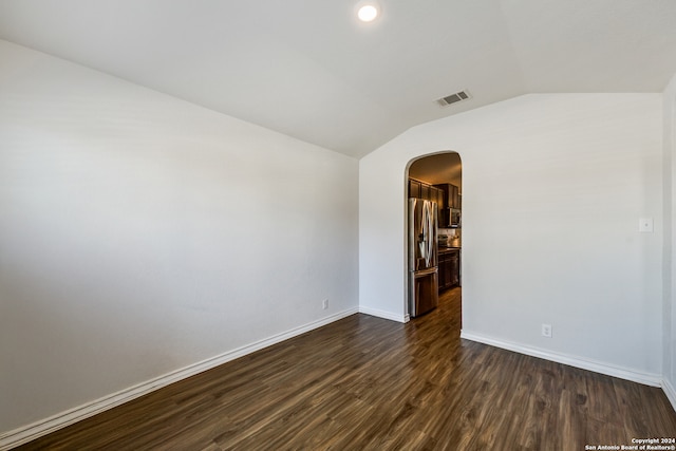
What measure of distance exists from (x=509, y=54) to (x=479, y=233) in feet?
6.34

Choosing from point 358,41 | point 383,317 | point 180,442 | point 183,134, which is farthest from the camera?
point 383,317

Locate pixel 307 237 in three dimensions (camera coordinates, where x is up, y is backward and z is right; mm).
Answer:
(-164, -3797, -424)

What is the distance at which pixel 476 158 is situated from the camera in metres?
3.41

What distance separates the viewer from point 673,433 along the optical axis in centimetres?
184

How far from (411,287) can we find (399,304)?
327mm

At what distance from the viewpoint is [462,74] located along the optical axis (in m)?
2.62

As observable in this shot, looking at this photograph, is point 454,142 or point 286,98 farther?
point 454,142

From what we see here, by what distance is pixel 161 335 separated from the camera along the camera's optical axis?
2.41 m

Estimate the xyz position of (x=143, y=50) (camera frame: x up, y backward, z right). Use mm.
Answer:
(1292, -1988, -1436)

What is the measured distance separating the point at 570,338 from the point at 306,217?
3284mm

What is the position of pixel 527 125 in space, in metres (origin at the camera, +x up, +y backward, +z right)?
(1.13, -3.05, 2.14)

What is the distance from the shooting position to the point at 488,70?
2.55 metres

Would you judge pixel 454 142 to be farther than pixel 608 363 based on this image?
Yes

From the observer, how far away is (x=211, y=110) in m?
2.77

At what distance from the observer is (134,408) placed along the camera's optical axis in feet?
7.03

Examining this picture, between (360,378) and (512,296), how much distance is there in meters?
2.02

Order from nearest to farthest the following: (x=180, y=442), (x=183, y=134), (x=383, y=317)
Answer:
(x=180, y=442), (x=183, y=134), (x=383, y=317)

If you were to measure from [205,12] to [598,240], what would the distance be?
3876 mm

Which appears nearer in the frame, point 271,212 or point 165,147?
point 165,147

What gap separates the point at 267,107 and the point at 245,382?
9.03 feet

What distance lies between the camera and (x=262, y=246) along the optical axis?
3.24 m

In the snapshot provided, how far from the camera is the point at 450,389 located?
237 cm
